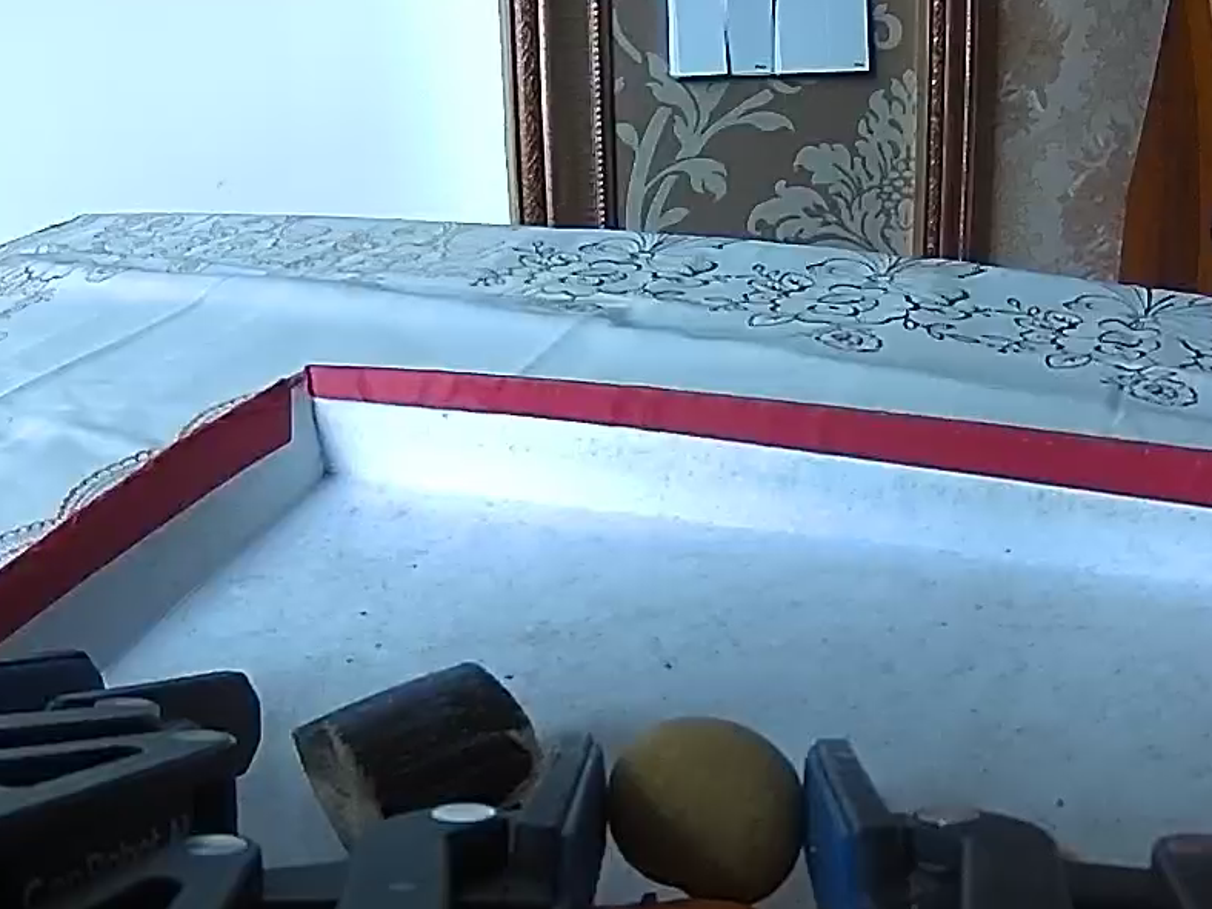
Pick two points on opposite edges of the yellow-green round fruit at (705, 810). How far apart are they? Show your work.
Actual span ≈ 2.2 cm
Opposite edges: (694, 897), (718, 718)
Apparent span = √((718 - 694)² + (897 - 718)²) = 181 px
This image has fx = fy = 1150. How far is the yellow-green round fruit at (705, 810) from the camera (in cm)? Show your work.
Depth = focal length × actual span / apparent span = 1150 × 2.2 / 181 = 14.0 cm
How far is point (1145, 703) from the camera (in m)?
0.222
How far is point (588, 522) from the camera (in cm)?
29.5
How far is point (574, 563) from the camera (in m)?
0.280
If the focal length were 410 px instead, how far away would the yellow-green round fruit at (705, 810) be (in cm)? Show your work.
Depth = focal length × actual span / apparent span = 410 × 2.2 / 181 = 5.0 cm
